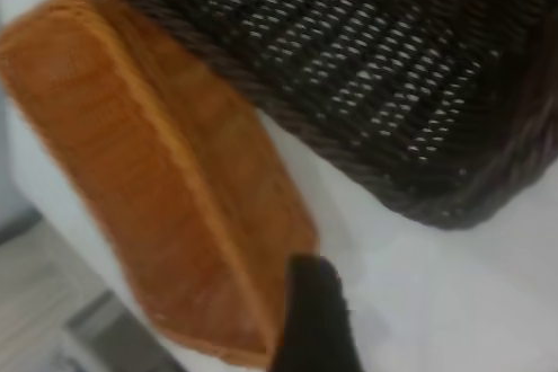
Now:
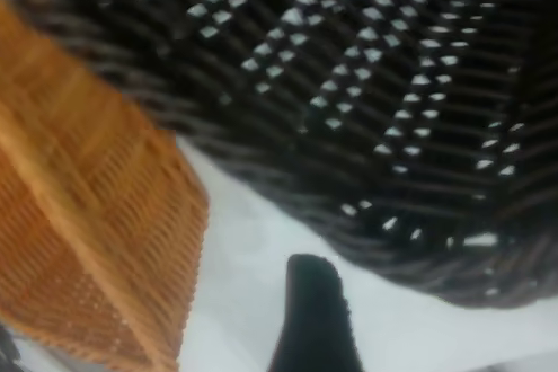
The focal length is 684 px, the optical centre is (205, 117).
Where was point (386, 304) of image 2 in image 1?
[455, 325]
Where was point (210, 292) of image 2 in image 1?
hidden
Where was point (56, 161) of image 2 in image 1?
[214, 181]
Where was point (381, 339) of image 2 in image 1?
[455, 362]
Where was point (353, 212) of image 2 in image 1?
[378, 168]
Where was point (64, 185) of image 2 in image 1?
[218, 197]
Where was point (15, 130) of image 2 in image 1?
[191, 155]
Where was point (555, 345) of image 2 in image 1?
out of view
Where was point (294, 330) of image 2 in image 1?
on the gripper
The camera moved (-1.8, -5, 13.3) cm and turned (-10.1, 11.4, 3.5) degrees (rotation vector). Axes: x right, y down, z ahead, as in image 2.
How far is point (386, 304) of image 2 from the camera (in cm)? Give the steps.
Same point in image 1: (455, 325)
Lens distortion: small
With the camera's turn undone = (455, 325) rotated by (10.1, -11.4, -3.5) degrees = (311, 181)
Disparity in y = 181 - 304 = -123 px
Pixels from centre = 181 - 117 = 64 px
Depth = (focal length * move down - pixels from centre * move ahead) / disparity = (684 * (-5) - 64 * 13.3) / (-123) = (-3420 - 851.2) / (-123) = -4271.2 / (-123) = 34.7 cm
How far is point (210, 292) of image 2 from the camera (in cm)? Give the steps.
Same point in image 1: hidden, so can't triangulate
Estimated depth ≈ 44.2 cm
